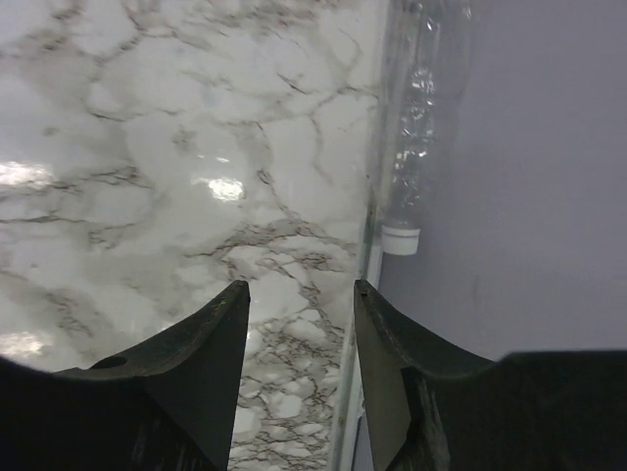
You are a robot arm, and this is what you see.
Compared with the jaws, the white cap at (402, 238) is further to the right in the image.
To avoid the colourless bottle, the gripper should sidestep left.
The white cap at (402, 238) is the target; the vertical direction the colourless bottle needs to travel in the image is down.
